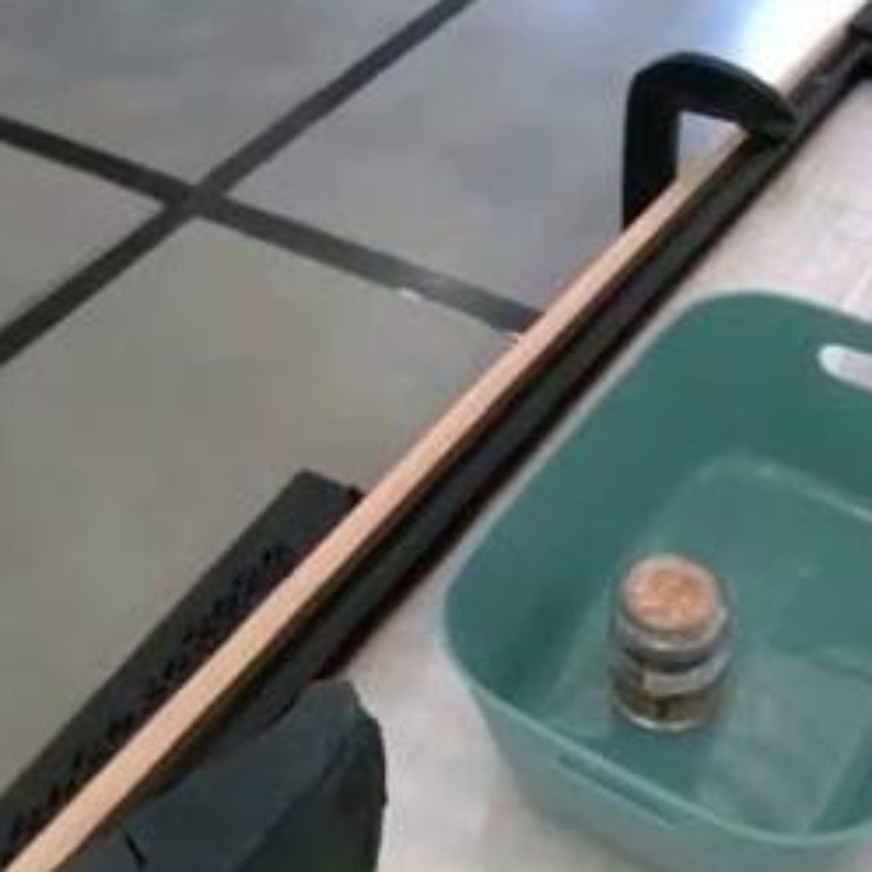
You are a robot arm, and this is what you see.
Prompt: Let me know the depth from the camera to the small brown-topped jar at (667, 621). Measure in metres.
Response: It's about 0.355 metres away.

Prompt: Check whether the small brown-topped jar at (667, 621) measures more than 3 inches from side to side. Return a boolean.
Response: False

